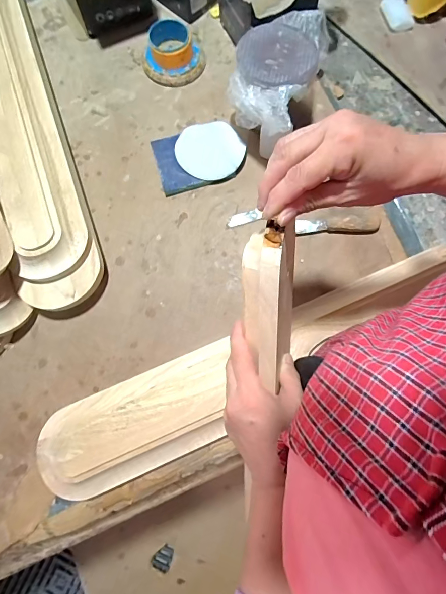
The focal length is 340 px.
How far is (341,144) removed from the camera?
0.709 ft

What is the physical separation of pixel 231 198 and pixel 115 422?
14.59 inches

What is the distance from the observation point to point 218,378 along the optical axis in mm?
479

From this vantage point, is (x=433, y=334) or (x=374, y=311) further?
(x=374, y=311)

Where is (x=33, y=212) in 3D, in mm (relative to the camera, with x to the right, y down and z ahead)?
(-257, -118, 482)

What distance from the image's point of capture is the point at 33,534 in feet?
1.613

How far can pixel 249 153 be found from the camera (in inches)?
22.10

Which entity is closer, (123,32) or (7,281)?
(7,281)

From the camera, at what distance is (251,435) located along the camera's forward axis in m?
0.300

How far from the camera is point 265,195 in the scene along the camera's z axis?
26.6 centimetres

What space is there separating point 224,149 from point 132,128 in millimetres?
172

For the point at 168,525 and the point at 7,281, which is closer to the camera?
the point at 7,281

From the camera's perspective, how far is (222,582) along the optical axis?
107.8 cm

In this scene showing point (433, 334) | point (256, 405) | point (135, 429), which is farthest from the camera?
point (135, 429)

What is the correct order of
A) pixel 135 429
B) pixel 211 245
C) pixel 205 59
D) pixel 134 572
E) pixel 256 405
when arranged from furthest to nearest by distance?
pixel 134 572 > pixel 205 59 > pixel 211 245 > pixel 135 429 > pixel 256 405

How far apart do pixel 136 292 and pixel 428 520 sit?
0.474m

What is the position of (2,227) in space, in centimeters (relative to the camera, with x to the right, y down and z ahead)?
(-29.6, -9.7, 47.9)

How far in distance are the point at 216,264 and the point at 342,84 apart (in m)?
0.410

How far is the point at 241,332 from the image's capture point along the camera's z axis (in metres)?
0.337

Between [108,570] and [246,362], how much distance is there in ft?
3.742

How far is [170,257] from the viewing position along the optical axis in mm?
546

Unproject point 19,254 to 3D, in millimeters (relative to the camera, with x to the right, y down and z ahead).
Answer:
(-273, -60, 481)
